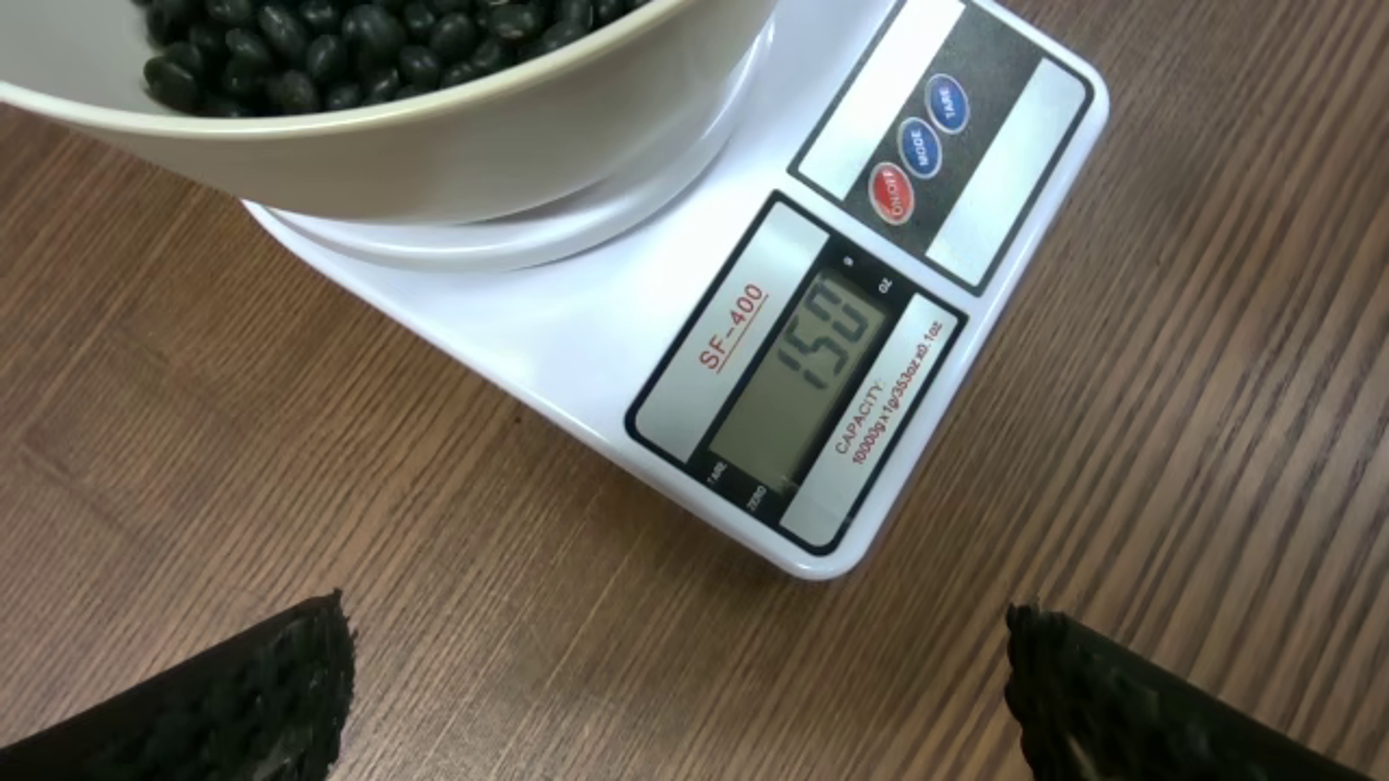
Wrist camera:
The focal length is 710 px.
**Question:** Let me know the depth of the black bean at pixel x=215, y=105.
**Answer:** 5.4 inches

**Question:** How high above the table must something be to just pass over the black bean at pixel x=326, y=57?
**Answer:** 2.3 inches

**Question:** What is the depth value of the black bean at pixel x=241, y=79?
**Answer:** 5.4 inches

